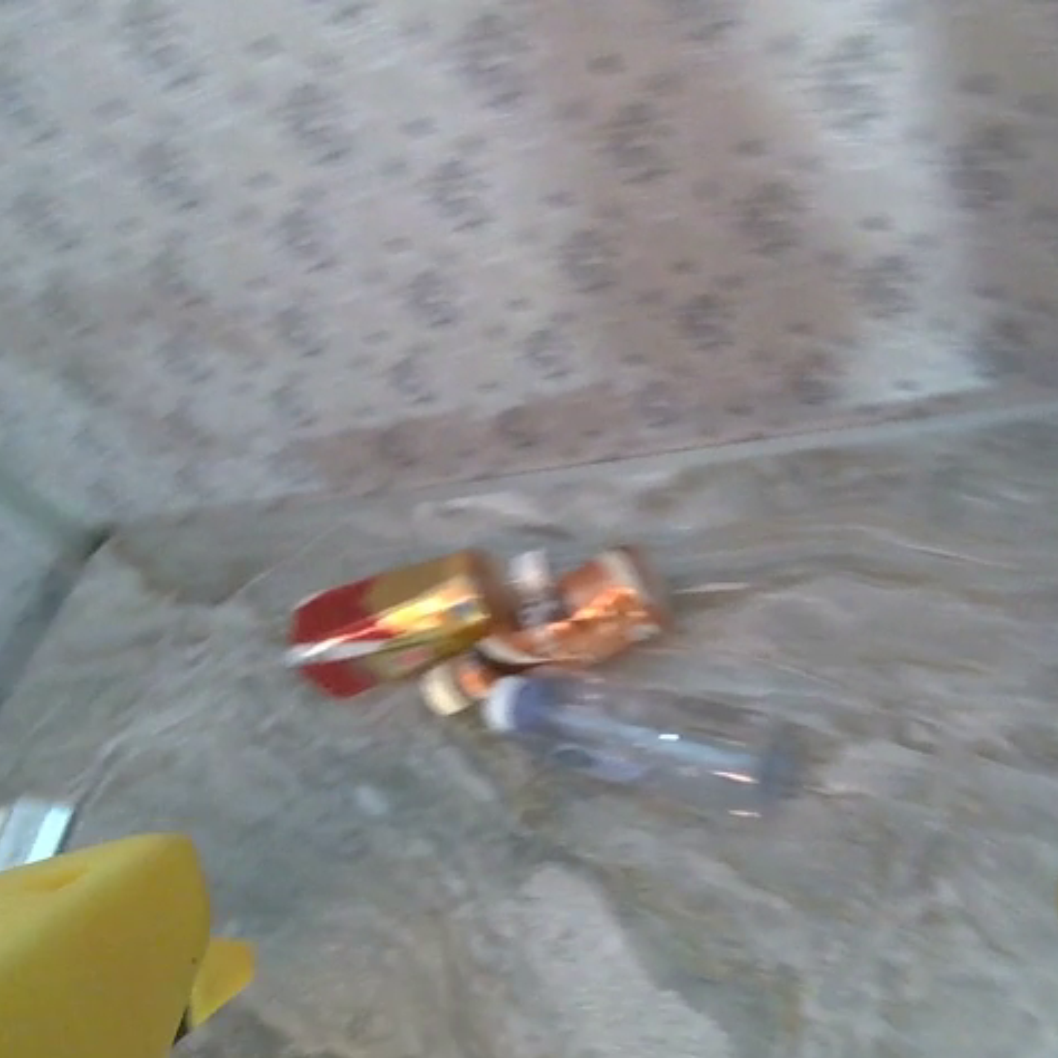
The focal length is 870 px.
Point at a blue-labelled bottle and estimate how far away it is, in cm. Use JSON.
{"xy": [713, 757], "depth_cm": 49.5}
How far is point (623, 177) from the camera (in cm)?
49.5
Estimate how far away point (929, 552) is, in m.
0.52
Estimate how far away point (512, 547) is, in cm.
65.6
